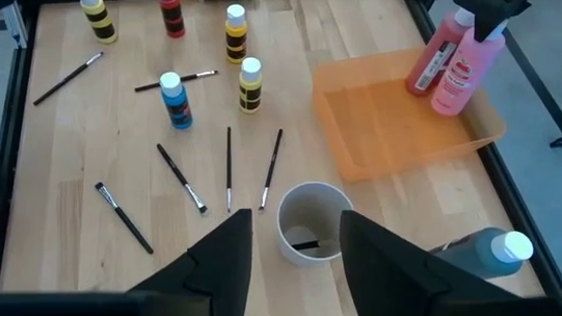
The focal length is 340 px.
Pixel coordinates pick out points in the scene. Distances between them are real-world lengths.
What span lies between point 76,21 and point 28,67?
0.394 ft

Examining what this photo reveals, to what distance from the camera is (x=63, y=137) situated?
50.2 cm

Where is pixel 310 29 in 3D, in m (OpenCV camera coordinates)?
(0.055, -0.245, 0.654)

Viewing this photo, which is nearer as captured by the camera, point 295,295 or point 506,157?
point 295,295

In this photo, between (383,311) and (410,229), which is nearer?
(383,311)

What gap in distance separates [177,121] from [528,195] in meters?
1.627

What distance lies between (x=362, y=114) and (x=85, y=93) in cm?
45.9

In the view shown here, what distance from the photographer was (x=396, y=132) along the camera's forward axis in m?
0.569

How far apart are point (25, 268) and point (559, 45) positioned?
2.603 metres

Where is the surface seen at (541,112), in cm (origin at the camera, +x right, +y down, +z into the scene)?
(131.7, -22.8, 174.9)

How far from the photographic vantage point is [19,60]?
553mm

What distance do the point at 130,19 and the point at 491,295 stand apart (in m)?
0.705

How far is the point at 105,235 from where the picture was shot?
445mm

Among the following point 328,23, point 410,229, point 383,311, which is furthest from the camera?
point 328,23

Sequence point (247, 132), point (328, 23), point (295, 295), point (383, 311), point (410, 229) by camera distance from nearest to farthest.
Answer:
point (383, 311)
point (295, 295)
point (410, 229)
point (247, 132)
point (328, 23)

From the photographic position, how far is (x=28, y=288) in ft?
1.337

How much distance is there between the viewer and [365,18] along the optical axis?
68.2cm

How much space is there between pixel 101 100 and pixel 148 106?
0.077 meters

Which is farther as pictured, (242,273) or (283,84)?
(283,84)

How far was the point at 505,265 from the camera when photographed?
0.337m

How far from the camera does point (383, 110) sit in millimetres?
586

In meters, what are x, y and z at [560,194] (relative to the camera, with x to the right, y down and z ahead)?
(1.250, 0.166, 1.542)

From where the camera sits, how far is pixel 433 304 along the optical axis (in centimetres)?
5.8
